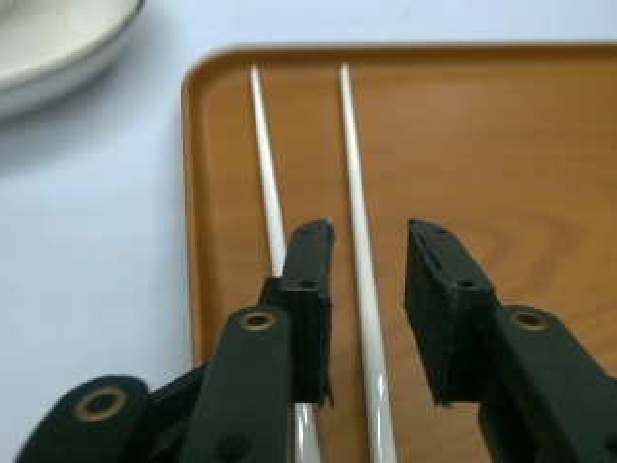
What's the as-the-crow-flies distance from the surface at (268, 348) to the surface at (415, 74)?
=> 20.8 centimeters.
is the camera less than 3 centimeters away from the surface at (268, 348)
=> No.
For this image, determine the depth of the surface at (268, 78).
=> 21.4 centimeters.
